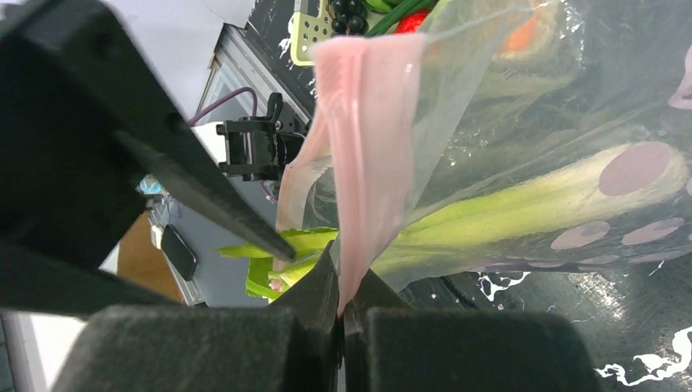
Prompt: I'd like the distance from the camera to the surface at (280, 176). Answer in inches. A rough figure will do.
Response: 19 in

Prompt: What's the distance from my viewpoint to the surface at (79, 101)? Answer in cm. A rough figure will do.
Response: 12 cm

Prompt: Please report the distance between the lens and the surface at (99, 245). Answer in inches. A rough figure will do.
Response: 6 in

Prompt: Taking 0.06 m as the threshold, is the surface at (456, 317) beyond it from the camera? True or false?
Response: False

